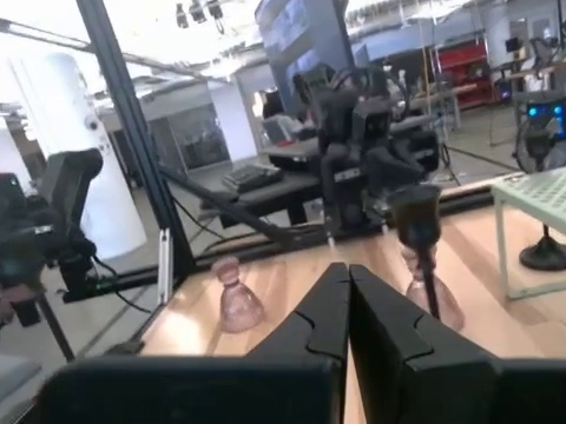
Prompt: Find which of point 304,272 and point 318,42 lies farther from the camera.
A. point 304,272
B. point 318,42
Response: B

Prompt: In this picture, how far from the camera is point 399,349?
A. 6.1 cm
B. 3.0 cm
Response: A

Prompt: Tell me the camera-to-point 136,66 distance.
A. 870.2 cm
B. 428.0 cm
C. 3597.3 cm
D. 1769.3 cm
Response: B

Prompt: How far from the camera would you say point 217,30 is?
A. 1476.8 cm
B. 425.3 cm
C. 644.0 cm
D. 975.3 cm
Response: B

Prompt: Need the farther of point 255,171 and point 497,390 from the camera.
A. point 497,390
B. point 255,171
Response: B

